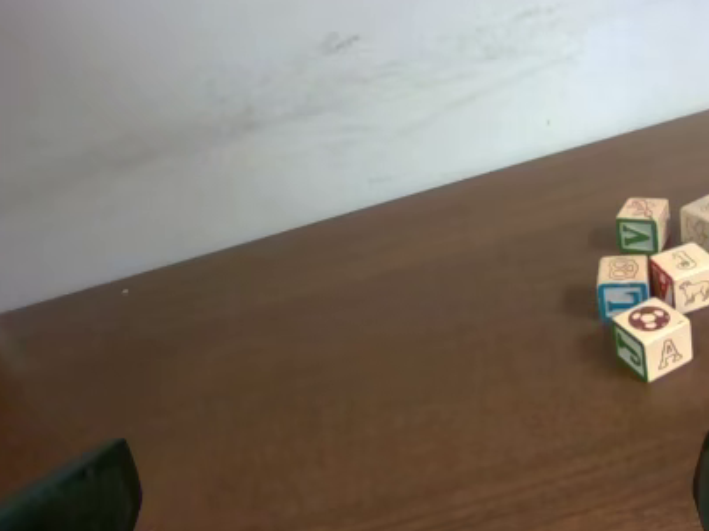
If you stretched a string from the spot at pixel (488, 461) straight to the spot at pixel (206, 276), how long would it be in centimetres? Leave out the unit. 41.4
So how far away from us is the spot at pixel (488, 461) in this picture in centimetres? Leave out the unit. 29.6
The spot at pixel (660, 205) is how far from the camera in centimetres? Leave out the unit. 38.9
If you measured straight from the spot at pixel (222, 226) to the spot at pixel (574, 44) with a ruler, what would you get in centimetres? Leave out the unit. 42.7
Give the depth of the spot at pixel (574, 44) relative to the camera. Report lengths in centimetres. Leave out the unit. 54.6
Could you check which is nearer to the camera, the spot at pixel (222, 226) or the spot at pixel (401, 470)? spot at pixel (401, 470)
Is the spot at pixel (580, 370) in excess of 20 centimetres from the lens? Yes
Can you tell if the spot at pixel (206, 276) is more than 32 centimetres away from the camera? Yes
